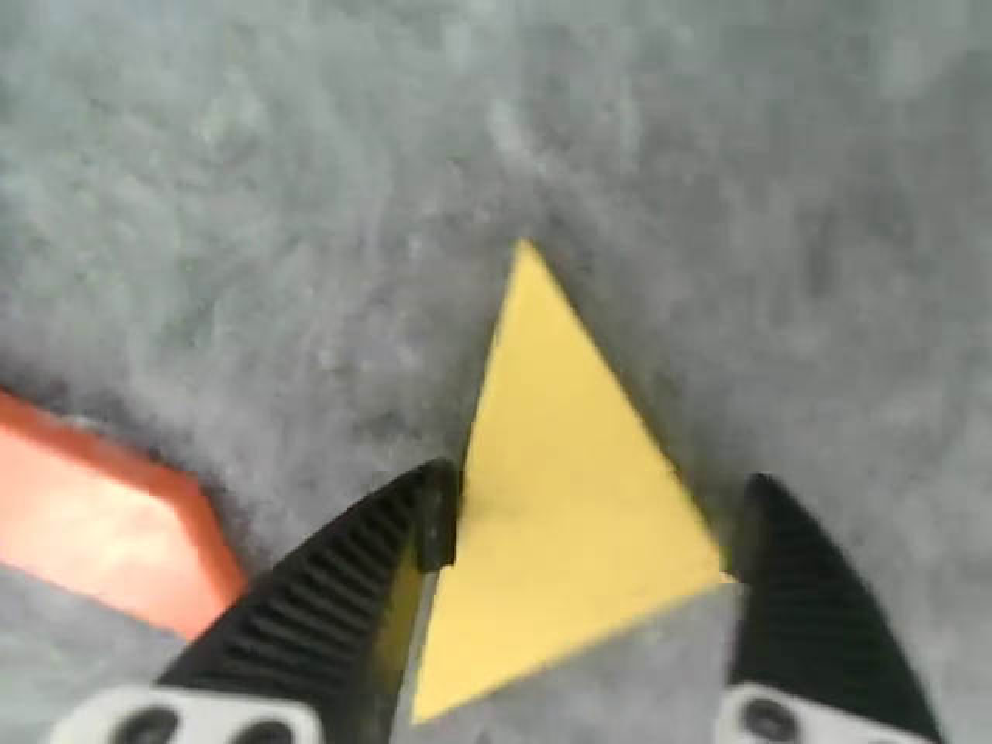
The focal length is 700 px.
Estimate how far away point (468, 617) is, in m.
0.128
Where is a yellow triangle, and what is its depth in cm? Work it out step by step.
Location: (583, 535)
Edges: (465, 480), (708, 534)
Size in the image = √((708 - 465)² + (534 - 480)²) = 249 px
Real size ≈ 4.2 cm
Depth = focal length × real size / size in the image = 700 × 4.2 / 249 = 11.8 cm
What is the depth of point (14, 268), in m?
0.110
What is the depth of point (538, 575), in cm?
12.3
